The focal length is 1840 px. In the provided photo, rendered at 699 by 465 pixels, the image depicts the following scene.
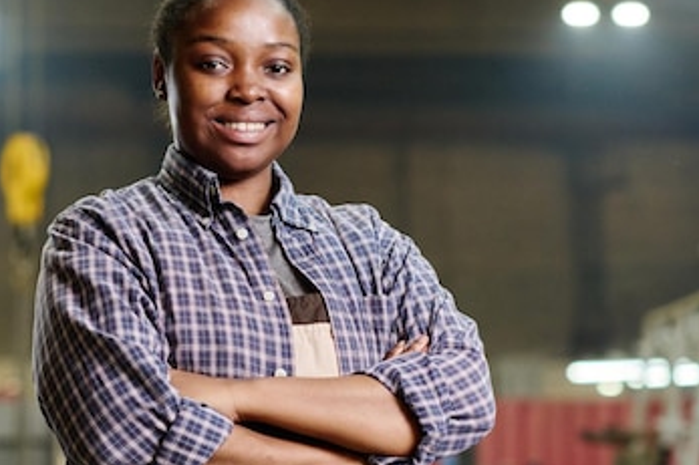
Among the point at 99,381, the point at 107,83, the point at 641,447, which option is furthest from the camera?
the point at 107,83

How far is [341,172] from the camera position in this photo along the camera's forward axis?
19.5ft

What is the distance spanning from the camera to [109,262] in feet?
5.23

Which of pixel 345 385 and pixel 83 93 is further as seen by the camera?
pixel 83 93

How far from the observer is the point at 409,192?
14360 mm

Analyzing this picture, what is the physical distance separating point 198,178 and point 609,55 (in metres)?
13.7

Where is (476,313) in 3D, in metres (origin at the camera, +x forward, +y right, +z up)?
(15.09, 1.04, -0.66)

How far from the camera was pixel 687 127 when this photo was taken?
585 inches

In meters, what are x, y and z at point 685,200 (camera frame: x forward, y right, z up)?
(15.40, 2.81, 0.27)

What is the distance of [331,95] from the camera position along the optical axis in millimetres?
13889

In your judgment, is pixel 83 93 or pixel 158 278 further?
pixel 83 93

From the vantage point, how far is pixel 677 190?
50.5 feet

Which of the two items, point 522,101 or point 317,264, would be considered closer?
point 317,264

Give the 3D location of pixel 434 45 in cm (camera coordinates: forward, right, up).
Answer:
(1371, 63, 139)

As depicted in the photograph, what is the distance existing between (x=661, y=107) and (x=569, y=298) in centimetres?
178

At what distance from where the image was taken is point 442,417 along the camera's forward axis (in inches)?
64.3

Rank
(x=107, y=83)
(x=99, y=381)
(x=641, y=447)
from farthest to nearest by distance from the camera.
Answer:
(x=107, y=83) → (x=641, y=447) → (x=99, y=381)

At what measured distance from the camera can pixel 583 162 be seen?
48.6ft

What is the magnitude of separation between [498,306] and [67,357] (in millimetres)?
13515

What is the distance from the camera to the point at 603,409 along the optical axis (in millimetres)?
13183

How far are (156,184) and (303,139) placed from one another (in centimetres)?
96

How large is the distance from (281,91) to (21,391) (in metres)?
6.81

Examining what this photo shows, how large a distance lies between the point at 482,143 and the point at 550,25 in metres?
2.10
